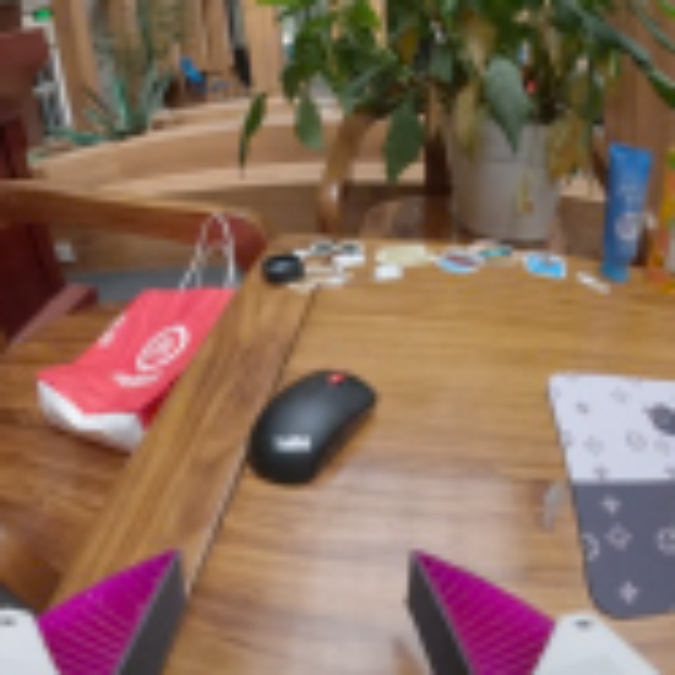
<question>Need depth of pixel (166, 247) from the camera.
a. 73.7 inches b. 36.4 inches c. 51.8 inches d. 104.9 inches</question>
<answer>a</answer>
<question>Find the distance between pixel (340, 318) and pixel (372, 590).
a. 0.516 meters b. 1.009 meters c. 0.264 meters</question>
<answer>c</answer>
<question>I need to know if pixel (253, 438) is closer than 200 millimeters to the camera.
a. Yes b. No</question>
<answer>b</answer>
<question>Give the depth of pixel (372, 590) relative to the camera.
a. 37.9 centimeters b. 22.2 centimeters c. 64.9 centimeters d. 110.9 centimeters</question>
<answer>b</answer>
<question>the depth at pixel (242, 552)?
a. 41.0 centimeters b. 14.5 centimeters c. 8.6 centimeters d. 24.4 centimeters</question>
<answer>d</answer>
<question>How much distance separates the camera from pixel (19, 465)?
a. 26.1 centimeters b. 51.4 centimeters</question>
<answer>b</answer>
